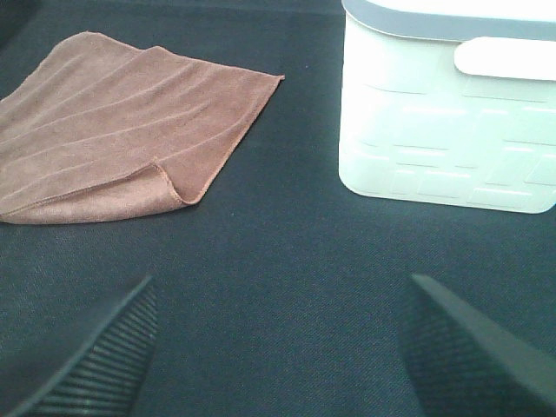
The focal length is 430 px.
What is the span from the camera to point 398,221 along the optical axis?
1.436ft

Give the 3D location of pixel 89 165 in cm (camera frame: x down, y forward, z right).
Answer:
(-3.0, 47.3, -20.4)

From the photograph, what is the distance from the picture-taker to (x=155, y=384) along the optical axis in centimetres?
33.9

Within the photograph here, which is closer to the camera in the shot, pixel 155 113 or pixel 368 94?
pixel 368 94

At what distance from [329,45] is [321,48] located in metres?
0.014

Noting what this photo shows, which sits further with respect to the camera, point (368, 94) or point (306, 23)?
point (306, 23)

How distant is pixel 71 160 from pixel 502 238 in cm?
45.4

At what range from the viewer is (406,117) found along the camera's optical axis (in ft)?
1.170

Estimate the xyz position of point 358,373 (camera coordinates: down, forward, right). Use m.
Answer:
(0.142, 0.345, 0.063)

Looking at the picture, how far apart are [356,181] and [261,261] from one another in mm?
127

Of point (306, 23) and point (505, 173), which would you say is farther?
point (306, 23)

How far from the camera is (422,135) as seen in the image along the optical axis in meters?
0.369

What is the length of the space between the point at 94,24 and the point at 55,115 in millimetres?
201

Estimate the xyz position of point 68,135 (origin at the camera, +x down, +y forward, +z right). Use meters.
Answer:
(-0.066, 0.504, -0.242)

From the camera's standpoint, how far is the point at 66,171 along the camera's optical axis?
46.7 centimetres

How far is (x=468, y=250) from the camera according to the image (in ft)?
1.369

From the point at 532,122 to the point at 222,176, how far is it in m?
0.292

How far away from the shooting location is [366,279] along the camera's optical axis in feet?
1.302

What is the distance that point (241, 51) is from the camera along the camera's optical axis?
614 mm

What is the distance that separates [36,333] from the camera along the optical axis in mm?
363

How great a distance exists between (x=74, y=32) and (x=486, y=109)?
1.873ft
